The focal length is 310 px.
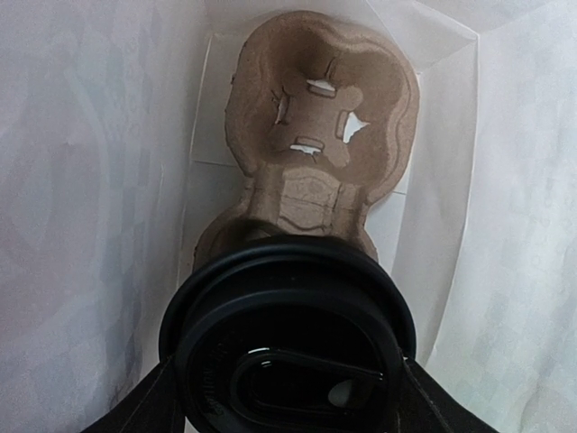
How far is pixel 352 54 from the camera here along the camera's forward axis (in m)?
0.15

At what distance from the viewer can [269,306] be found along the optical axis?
83 millimetres

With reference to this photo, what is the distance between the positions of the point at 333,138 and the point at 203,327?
0.12 m

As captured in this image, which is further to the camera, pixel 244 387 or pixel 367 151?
pixel 367 151

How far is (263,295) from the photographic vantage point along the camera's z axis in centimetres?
8.1

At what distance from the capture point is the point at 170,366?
0.277 feet

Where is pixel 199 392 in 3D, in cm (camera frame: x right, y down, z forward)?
(-2.6, 5.6, 8.5)

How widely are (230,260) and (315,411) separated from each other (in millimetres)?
56

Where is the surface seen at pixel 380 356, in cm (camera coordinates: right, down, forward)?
(2.9, 4.2, 8.2)

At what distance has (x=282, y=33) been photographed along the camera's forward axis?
5.47 inches

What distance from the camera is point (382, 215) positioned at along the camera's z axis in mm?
207

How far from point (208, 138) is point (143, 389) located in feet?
0.51

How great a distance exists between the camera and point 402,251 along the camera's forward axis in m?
0.20

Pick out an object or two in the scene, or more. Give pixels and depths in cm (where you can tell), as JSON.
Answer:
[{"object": "brown pulp cup carrier", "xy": [315, 117], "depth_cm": 16.6}, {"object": "black-lidded takeout coffee", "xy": [288, 334], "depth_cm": 8.4}, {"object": "white paper bag", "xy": [81, 180]}]

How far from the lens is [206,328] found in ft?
0.27

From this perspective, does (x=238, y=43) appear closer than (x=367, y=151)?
No
